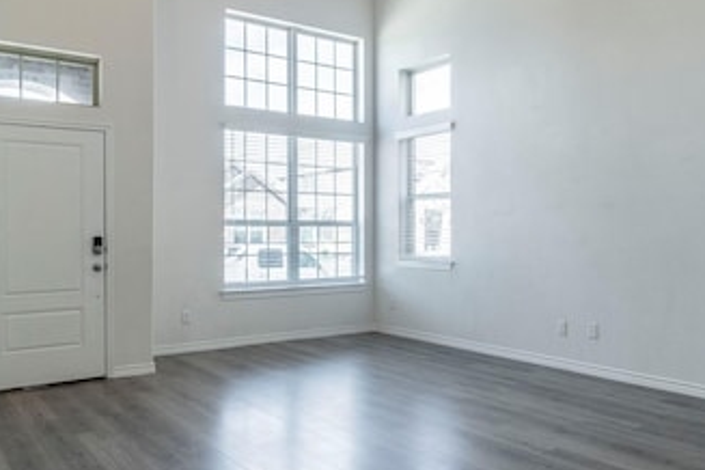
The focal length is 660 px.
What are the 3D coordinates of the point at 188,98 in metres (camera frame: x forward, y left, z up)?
(6.04, 1.47, 1.25)

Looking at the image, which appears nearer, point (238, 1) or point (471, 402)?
point (471, 402)

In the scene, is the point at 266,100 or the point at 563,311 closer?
the point at 563,311

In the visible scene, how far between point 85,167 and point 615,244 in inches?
158

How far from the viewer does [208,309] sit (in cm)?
618

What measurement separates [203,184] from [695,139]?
13.5 feet

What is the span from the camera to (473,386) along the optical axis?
4690 millimetres

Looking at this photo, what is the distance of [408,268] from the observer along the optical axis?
6826 mm

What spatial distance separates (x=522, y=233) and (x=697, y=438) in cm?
241

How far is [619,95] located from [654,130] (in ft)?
1.31

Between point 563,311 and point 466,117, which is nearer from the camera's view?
point 563,311

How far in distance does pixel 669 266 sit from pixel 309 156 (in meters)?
3.76

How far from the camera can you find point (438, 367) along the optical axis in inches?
210

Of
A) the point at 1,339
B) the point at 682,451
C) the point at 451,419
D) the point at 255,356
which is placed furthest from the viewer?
the point at 255,356

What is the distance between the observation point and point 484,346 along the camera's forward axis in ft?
19.5

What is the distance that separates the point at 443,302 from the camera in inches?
252

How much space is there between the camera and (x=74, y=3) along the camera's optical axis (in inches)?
196

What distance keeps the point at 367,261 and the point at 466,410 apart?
333 centimetres

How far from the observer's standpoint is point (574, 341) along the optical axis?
5128 mm

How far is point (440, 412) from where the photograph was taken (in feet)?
13.3

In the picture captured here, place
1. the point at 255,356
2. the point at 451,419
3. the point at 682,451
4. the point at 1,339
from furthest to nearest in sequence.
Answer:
the point at 255,356
the point at 1,339
the point at 451,419
the point at 682,451

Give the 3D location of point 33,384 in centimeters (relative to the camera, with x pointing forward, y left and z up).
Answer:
(487, 227, -107)

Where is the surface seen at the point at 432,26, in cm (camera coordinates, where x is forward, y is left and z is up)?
(654, -82, 210)
